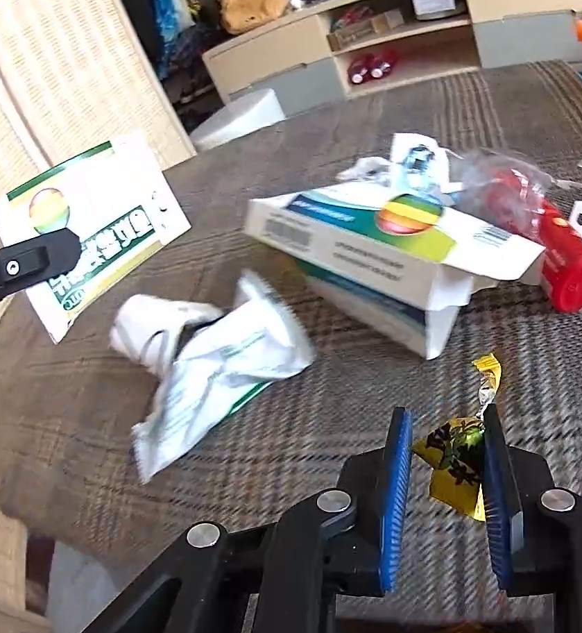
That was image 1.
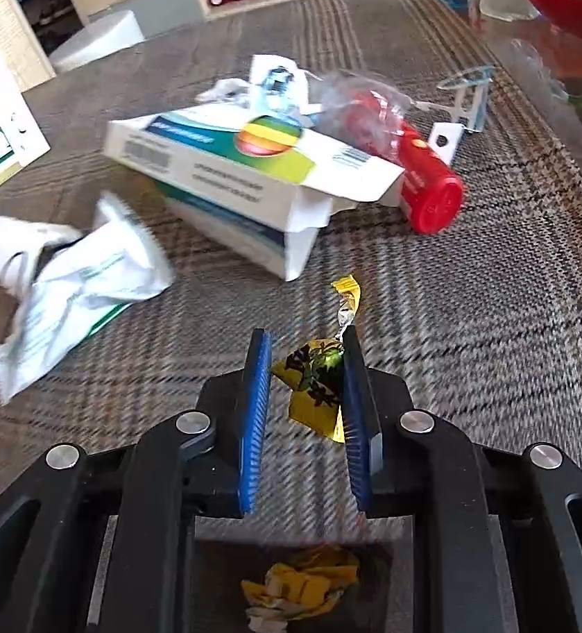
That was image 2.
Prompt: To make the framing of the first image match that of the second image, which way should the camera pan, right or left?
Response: right

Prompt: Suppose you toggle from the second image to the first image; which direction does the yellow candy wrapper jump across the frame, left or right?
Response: right

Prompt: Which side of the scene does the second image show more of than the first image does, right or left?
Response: right

